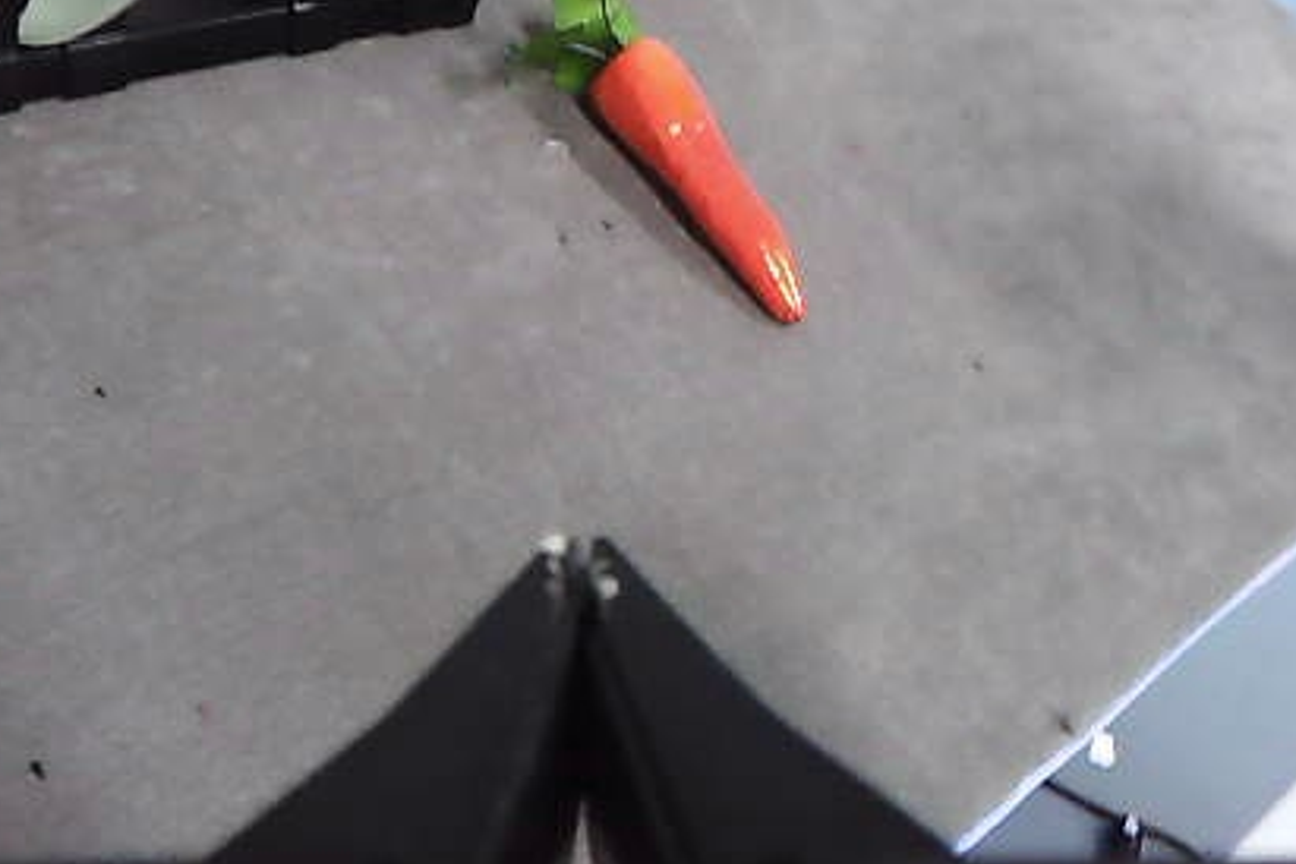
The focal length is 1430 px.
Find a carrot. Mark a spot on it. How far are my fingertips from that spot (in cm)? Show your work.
Where the fingertips would meet: at (576, 588), depth: about 13.3 cm
Carrot: at (641, 89), depth: about 60.3 cm
Forward = object depth - fingertip depth = 60.3 - 13.3 = 47.0 cm
Right of the fingertips: about 2.7 cm
Down from the fingertips: about -11.5 cm
Total distance = sqrt(forward^2 + right^2 + down^2) = sqrt(47.0^2 + 2.7^2 + (-11.5)^2) = 48.5 cm
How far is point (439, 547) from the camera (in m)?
0.45
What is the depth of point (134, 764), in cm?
37.1
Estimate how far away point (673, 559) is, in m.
0.47
